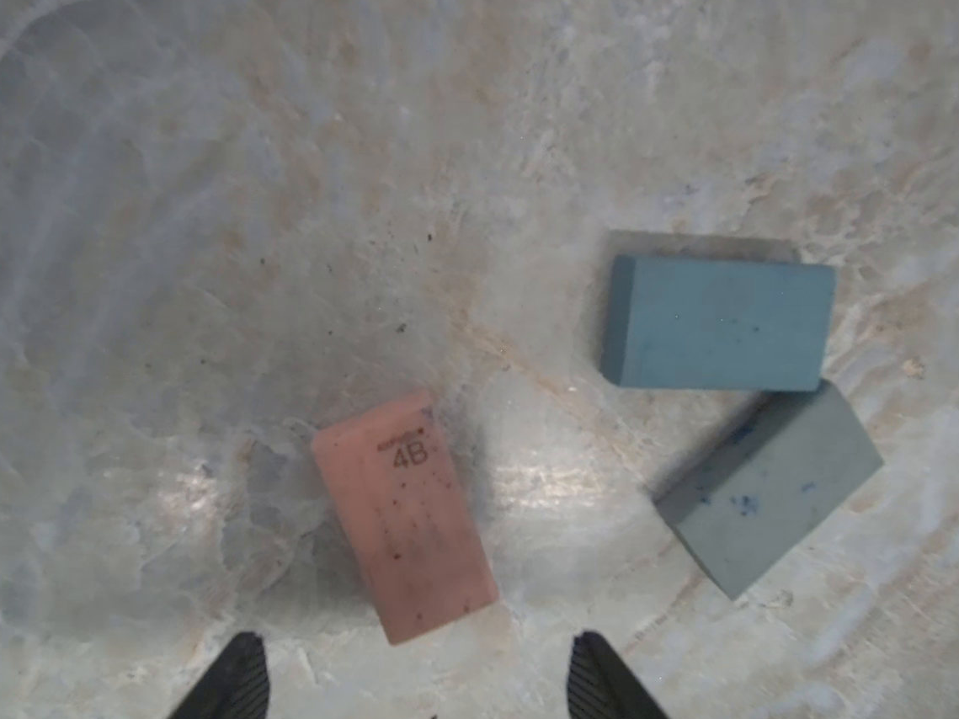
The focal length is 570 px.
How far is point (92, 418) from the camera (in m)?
0.11
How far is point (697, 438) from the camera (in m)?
0.13
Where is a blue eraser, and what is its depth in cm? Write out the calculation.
Position in the image: (705, 322)
Opposite edges: (607, 319), (827, 332)
Size in pixels = √((827 - 607)² + (332 - 319)²) = 220 px
Real size ≈ 4.6 cm
Distance from the camera = focal length × real size / size in pixels = 570 × 4.6 / 220 = 11.9 cm
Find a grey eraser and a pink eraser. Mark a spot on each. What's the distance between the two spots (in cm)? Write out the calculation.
Grey eraser: at (800, 456), depth ≈ 12.1 cm
Pink eraser: at (396, 491), depth ≈ 11.0 cm
Difference across the image ≈ 8.6 cm
Depth difference = 12.1 - 11.0 = 1.1 cm
Distance = √(difference across the image² + depth difference²) = √(8.6² + 1.1²) = 8.7 cm
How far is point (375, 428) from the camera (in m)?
0.11
